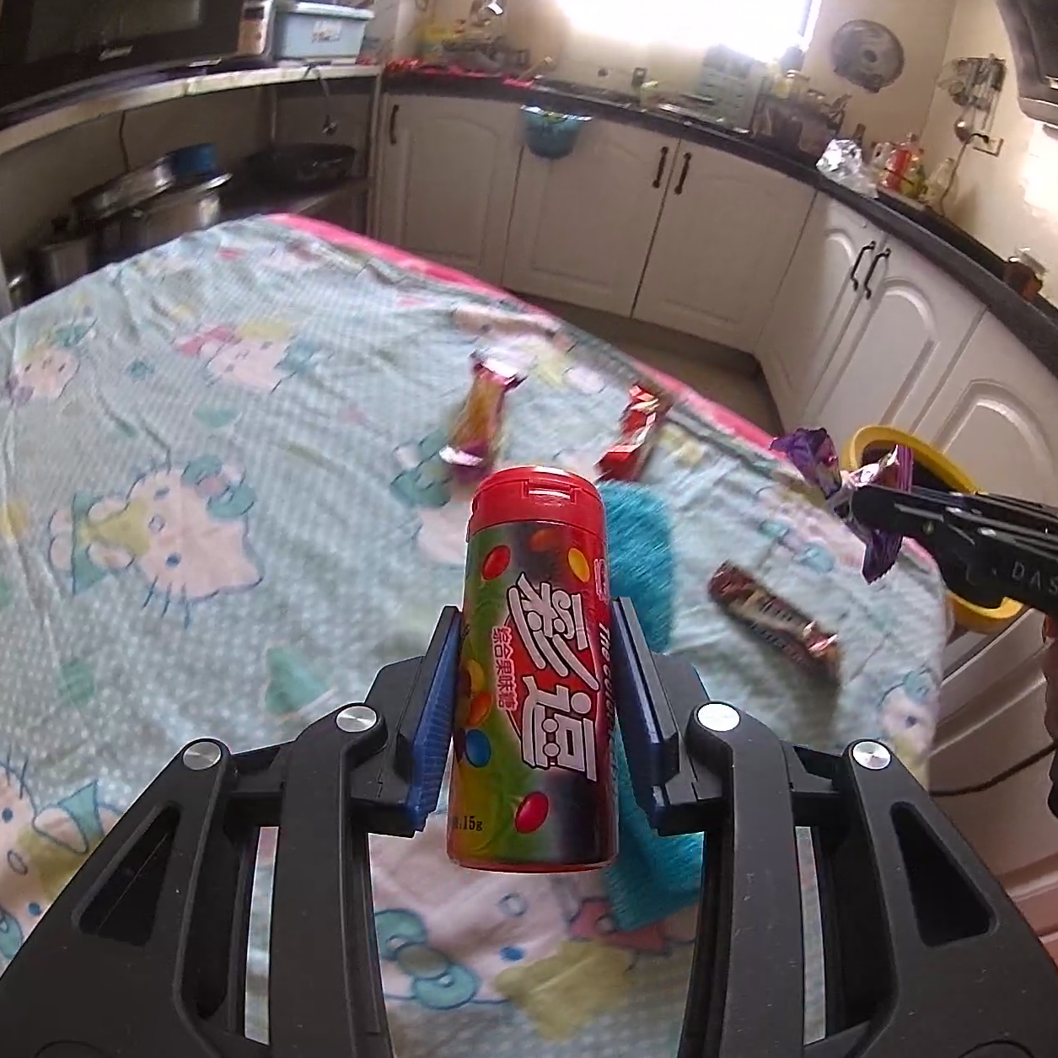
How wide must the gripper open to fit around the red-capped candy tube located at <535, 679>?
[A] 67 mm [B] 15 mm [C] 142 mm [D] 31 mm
D
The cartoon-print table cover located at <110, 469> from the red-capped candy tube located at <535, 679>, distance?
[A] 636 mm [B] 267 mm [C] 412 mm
B
